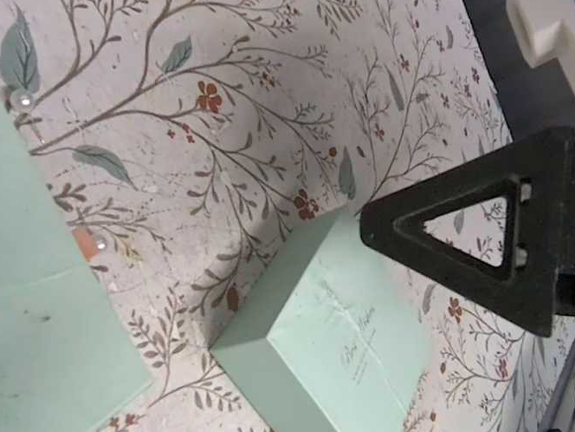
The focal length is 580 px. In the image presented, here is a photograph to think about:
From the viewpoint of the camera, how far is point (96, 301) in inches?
7.08

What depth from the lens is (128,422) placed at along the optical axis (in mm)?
214

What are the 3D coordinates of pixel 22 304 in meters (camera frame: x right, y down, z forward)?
(-0.073, 0.024, 0.164)

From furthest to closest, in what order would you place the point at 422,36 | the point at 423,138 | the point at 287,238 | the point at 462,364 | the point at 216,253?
the point at 422,36, the point at 423,138, the point at 462,364, the point at 287,238, the point at 216,253

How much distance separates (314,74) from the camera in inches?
14.57

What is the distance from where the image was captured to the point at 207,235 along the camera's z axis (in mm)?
268

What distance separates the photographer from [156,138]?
26.3cm

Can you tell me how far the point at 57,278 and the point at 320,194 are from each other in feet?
0.622

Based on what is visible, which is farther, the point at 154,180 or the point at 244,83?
the point at 244,83

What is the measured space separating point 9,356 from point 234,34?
21.2 cm

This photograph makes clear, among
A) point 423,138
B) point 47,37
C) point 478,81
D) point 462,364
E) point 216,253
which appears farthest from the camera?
point 478,81

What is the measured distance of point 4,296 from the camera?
0.161m

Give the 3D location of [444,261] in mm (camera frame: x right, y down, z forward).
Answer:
(58, 16, 211)

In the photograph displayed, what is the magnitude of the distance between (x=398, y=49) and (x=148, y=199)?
0.286m

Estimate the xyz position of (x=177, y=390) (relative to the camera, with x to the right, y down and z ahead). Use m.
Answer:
(-0.044, 0.067, 0.232)

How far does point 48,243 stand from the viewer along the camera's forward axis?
6.87 inches

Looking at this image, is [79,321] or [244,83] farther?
[244,83]

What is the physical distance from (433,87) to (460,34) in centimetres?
10.8

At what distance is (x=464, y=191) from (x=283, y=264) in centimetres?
10.7

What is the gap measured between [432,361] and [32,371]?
0.919 feet

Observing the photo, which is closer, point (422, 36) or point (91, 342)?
point (91, 342)

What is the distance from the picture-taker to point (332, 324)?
0.848 feet

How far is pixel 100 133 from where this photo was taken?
0.243m
